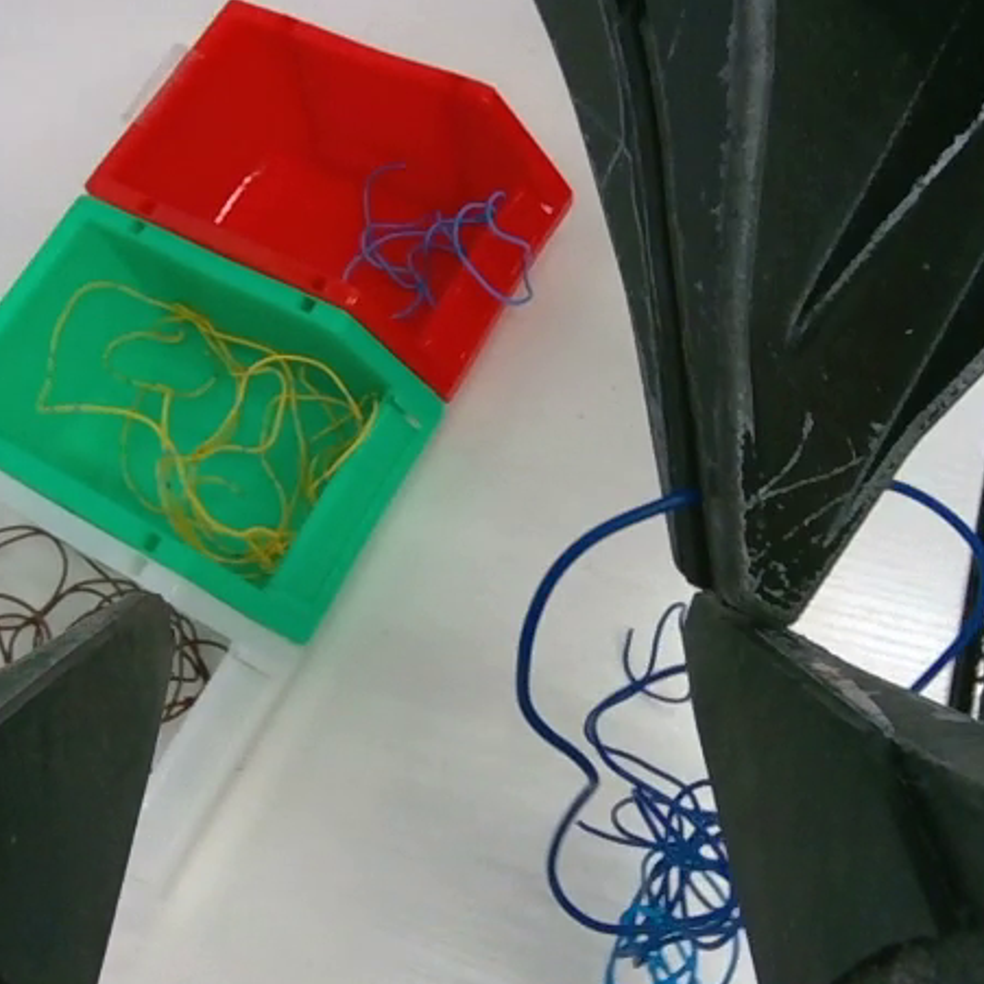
Quick one: lateral offset from the jaws to the red tray at 284,112? Use a full sentence.
Measured sideways from the fingers, the position of the red tray at 284,112 is 7.4 cm left.
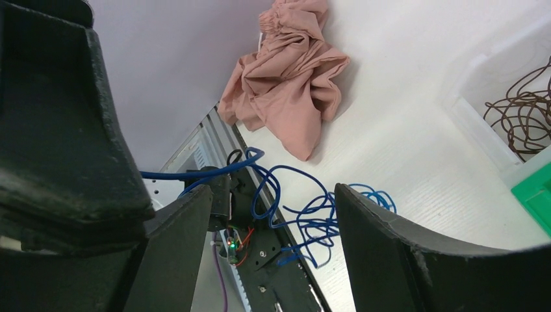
Quick one: lateral offset from the jaws to the pink cloth at 282,93? Use a full sentence.
Measured sideways from the fingers, the position of the pink cloth at 282,93 is 1.6 cm right.
